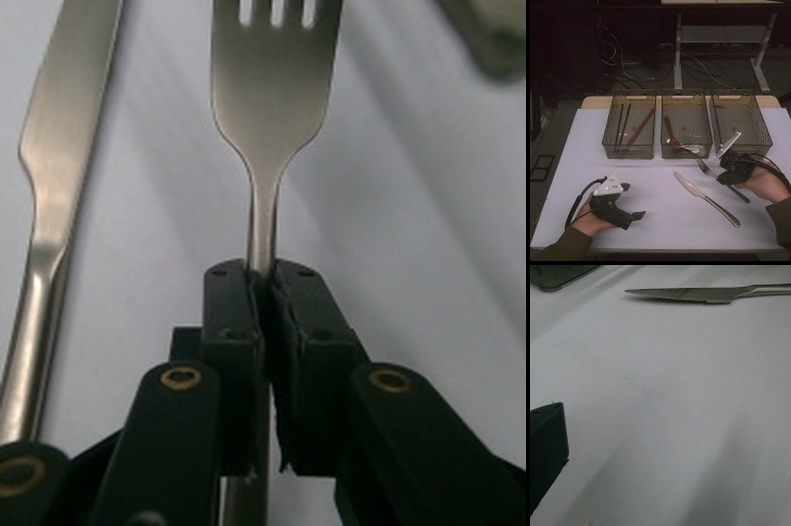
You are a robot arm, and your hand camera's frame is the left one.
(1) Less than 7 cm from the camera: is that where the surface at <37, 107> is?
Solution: No
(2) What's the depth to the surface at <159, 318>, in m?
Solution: Around 0.134 m
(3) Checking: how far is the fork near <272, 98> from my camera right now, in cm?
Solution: Around 9.5 cm
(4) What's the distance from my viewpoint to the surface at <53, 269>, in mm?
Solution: Around 130 mm
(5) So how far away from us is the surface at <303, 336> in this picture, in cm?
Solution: Around 7.7 cm
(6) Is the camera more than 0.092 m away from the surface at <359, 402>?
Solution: No
